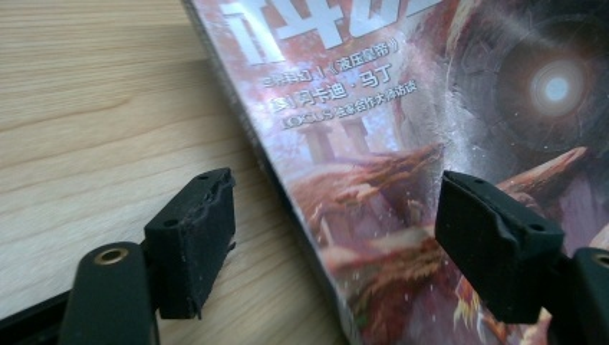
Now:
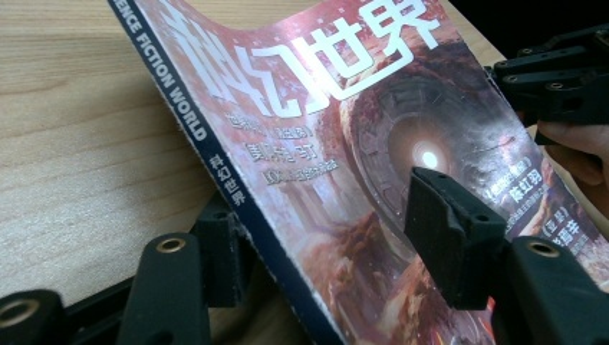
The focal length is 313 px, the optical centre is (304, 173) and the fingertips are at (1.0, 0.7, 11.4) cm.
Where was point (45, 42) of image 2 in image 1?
[113, 67]
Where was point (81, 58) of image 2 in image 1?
[141, 78]
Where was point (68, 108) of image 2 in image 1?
[132, 123]
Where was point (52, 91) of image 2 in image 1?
[119, 108]
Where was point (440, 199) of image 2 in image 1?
[484, 206]
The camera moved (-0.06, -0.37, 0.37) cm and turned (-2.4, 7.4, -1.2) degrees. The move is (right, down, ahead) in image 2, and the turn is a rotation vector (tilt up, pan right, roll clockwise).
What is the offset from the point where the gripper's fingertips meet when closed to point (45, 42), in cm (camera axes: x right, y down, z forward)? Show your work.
Same point in image 1: (113, 67)
Lens distortion: small
Corrected for the turn = (113, 67) rotated by (2.4, -7.4, 1.2) degrees = (51, 36)
Disparity in x = 51 - 45 = 6 px, too small to triangulate
Depth by eye ~ 10.8 cm
Right of the camera ~ -9.1 cm
Down from the camera ~ -4.6 cm
From the fingertips = (right, down, depth) - fingertips = (-9.1, -4.6, 10.8) - (1.0, 0.7, 11.4) = (-10.1, -5.3, -0.6) cm
Between the fingers? no
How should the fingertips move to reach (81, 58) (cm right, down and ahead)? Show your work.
Same point in image 1: (141, 78)
Lens distortion: small
Corrected for the turn = (141, 78) rotated by (2.4, -7.4, 1.2) degrees = (85, 51)
Disparity in y = 51 - 58 = -7 px, too small to triangulate
Depth by eye ~ 11.1 cm
Right of the camera = (x - centre x) * depth / focal length = (81 - 304) * 11.1 / 313 = -7.9 cm
Down from the camera = (y - centre y) * depth / focal length = (58 - 173) * 11.1 / 313 = -4.1 cm
From the fingertips = (right, down, depth) - fingertips = (-7.9, -4.1, 11.1) - (1.0, 0.7, 11.4) = (-8.9, -4.8, -0.3) cm
Between the fingers? no
